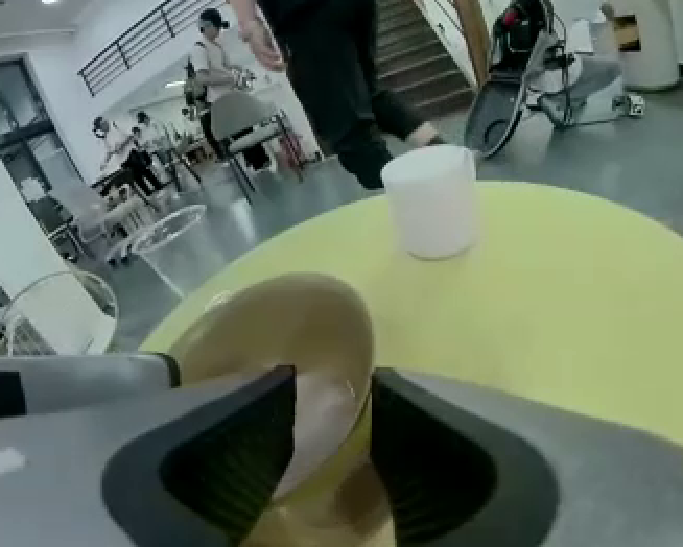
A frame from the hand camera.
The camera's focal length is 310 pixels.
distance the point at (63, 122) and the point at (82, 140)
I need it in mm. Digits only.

637

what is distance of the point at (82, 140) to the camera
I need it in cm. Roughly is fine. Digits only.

569

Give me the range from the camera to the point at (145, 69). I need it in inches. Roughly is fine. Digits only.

204

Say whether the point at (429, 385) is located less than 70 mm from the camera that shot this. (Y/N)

N

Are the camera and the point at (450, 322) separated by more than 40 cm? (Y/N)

N

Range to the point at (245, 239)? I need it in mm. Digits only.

1813

